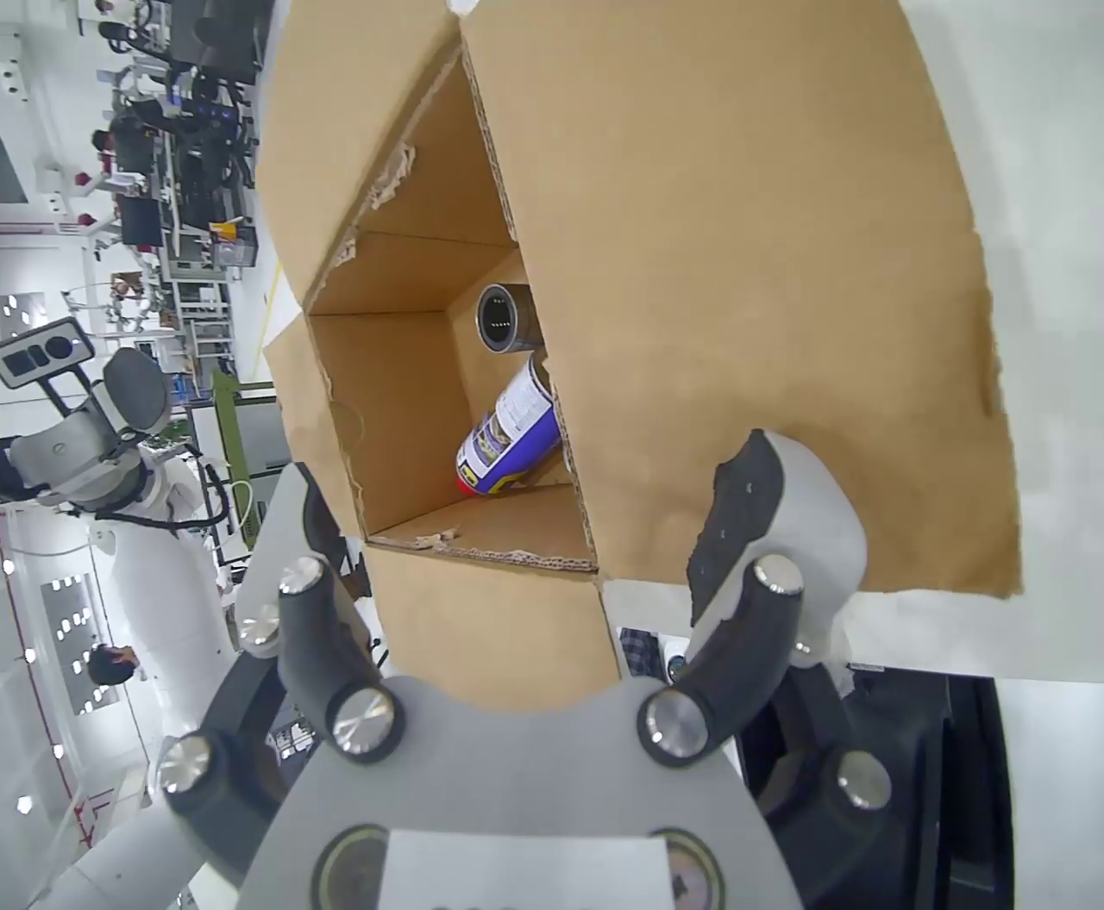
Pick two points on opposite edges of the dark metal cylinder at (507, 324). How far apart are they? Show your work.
Physical size ~ 5.0 cm
Edge pixels: (500, 284), (513, 352)
Size in the image = sqrt((513 - 500)**2 + (352 - 284)**2) = 69 px
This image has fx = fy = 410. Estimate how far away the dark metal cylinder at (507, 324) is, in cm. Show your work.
Distance from the camera = focal length * physical size / size in the image = 410 * 5.0 / 69 = 29.7 cm
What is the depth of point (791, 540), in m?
0.076
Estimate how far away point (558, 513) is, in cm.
29.1
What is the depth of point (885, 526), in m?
0.104
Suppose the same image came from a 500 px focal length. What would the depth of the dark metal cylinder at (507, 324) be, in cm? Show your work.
Distance from the camera = focal length * physical size / size in the image = 500 * 5.0 / 69 = 36.2 cm
